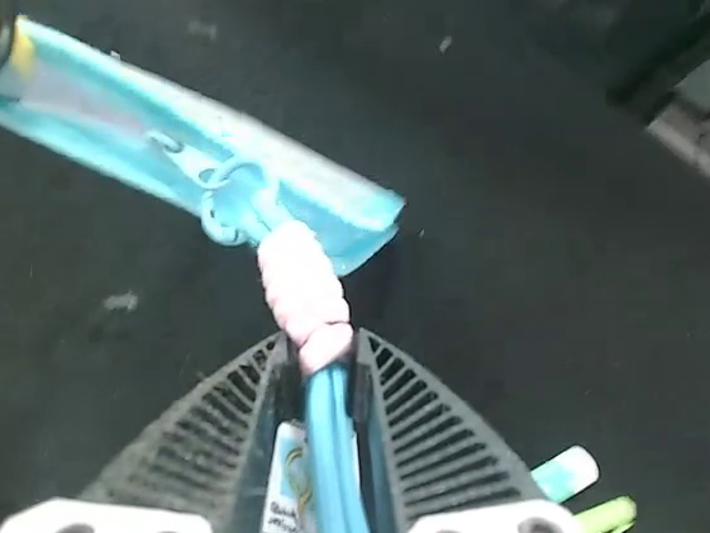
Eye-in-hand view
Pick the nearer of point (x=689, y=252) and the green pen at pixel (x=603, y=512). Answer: green pen at pixel (x=603, y=512)
